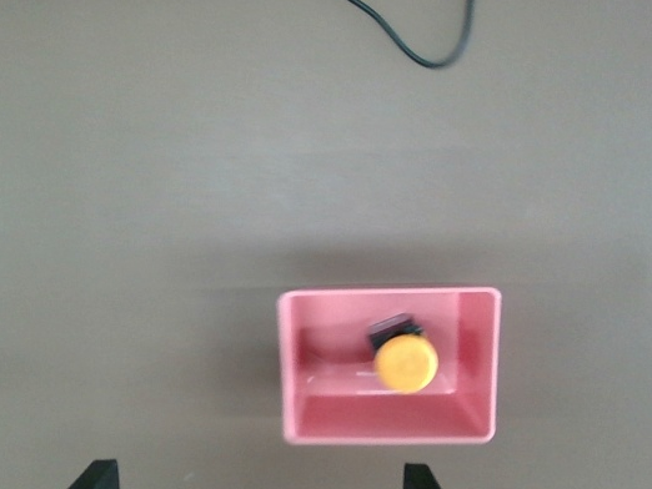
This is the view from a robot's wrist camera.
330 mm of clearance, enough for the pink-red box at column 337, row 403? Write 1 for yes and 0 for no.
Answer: 1
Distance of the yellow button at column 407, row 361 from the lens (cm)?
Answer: 31.3
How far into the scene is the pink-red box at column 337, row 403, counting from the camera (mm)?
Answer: 395
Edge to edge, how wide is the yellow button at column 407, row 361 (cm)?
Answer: 3.9
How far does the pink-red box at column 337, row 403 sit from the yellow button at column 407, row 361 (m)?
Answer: 0.101
